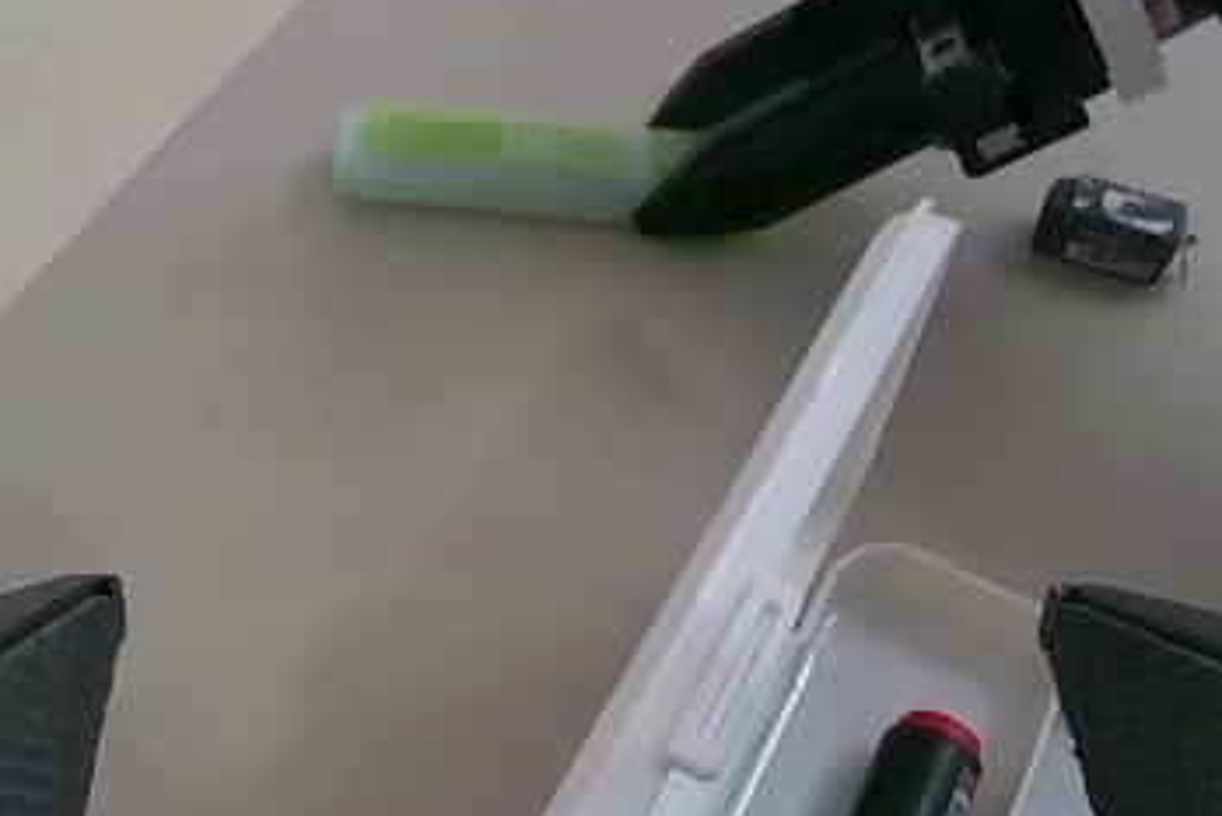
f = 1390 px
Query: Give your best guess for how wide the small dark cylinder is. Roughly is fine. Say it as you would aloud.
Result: two centimetres
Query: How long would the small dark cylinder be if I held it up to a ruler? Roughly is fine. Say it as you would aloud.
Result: three centimetres
